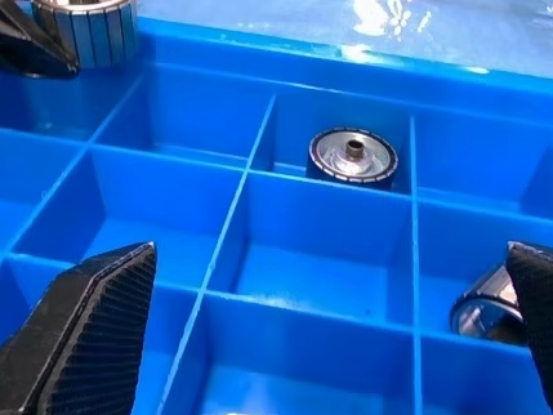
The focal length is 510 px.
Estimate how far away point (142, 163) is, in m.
0.17
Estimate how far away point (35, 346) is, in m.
0.07
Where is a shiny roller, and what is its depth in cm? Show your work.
Pixel: (87, 8)
Edges: (36, 21), (135, 16)
Apparent size = √((135 - 36)² + (21 - 16)²) = 99 px
Physical size ≈ 3.1 cm
Distance = focal length · physical size / apparent size = 510 · 3.1 / 99 = 16.0 cm
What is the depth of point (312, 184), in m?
0.16
